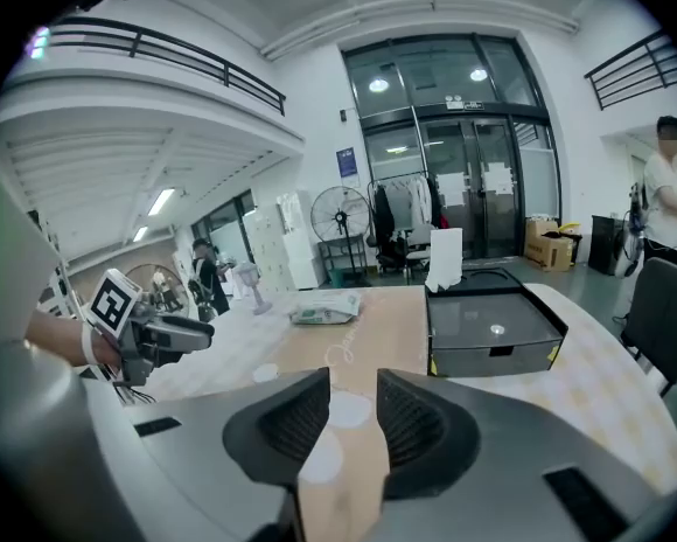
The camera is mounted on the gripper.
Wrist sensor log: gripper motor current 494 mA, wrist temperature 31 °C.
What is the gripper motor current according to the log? 494 mA
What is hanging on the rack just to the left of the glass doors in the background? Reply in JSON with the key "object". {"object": "clothes"}
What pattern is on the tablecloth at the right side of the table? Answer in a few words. A pale checked pattern.
Give me the range from the camera to the tape measure at 265,375. approx. 0.31 m
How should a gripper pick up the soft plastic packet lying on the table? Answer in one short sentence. Grip it gently around the middle so the soft packaging isn't crushed or torn.
Tell me the distance between the camera and the spot at 284,313. approx. 0.57 m
What is the distance between the camera and the spot at 357,186? approx. 2.83 m
